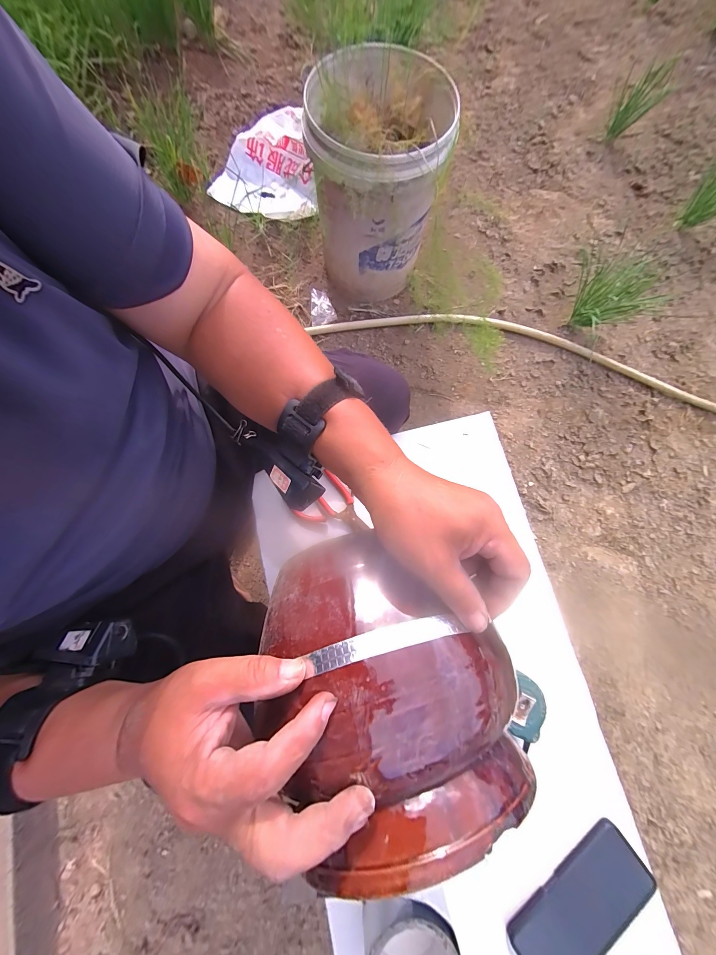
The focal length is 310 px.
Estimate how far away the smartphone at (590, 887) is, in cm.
33.6
